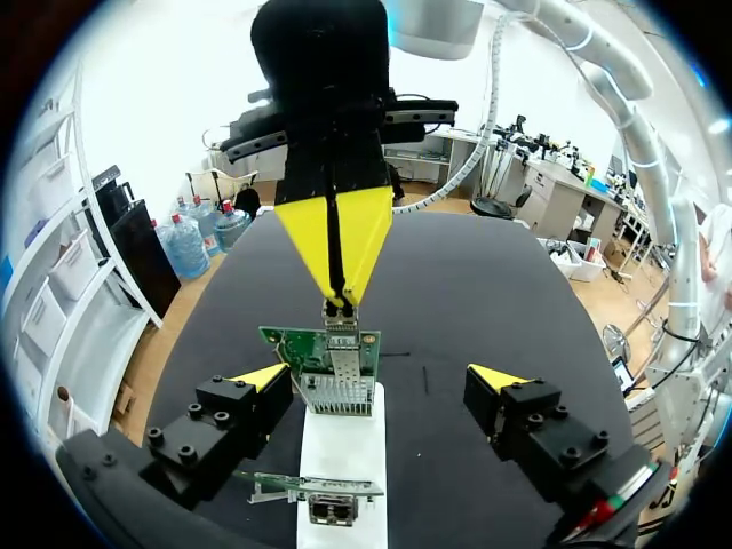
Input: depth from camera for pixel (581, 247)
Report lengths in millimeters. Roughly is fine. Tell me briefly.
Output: That's 1556 mm.
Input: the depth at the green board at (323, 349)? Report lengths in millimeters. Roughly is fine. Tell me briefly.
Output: That's 128 mm.
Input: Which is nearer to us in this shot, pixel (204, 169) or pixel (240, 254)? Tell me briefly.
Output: Looks like pixel (240, 254).
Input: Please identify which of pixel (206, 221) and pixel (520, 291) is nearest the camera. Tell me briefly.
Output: It's pixel (520, 291).
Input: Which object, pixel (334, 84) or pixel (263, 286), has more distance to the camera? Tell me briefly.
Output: Pixel (263, 286) is the more distant one.
